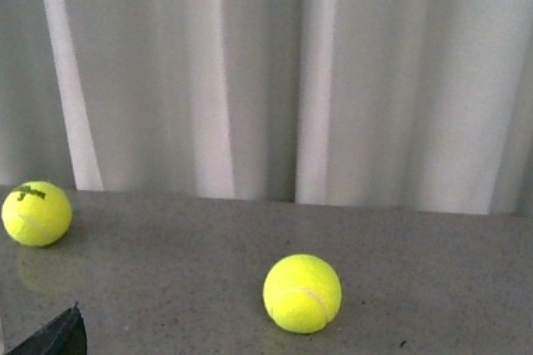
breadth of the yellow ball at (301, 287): 0.07 m
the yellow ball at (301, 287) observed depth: 0.46 m
